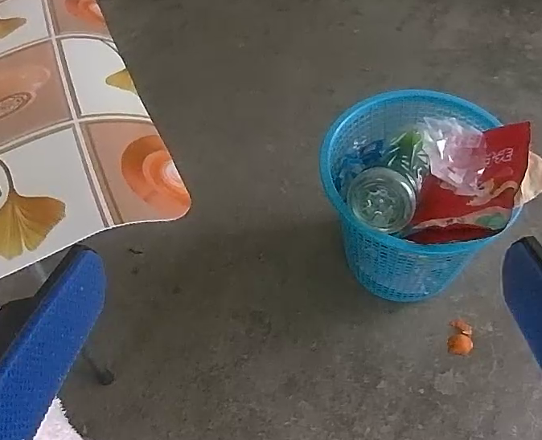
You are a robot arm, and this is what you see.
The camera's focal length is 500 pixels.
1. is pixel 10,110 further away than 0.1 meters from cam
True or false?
true
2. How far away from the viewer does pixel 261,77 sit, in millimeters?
972 millimeters
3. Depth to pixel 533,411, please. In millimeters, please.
566 millimeters
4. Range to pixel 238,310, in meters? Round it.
0.70 meters
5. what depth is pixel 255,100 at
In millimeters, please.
934 millimeters
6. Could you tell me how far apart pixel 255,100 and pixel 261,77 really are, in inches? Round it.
3 inches
